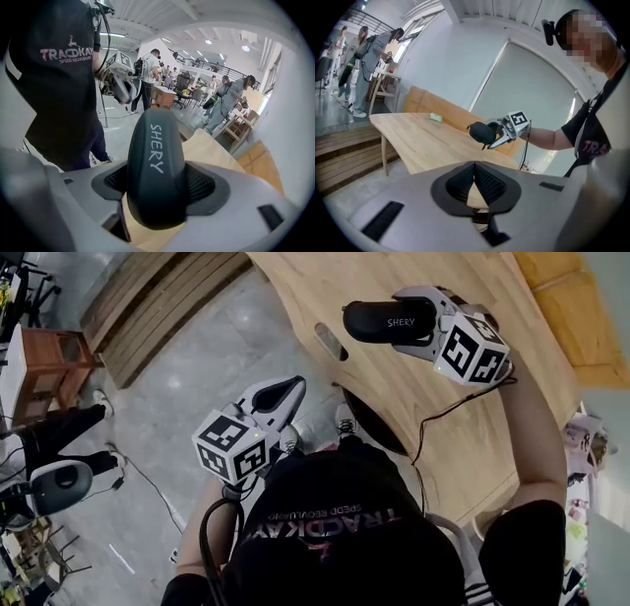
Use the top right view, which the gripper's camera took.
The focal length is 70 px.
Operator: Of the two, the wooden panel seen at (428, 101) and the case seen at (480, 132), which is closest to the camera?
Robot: The case.
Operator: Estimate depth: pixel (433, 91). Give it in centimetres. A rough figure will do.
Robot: 103 centimetres.
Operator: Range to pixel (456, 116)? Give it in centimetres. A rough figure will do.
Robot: 96 centimetres.
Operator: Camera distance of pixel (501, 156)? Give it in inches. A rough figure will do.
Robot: 32 inches.
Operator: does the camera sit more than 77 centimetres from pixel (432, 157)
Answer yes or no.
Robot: No.
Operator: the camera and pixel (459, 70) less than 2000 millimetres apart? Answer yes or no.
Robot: Yes.
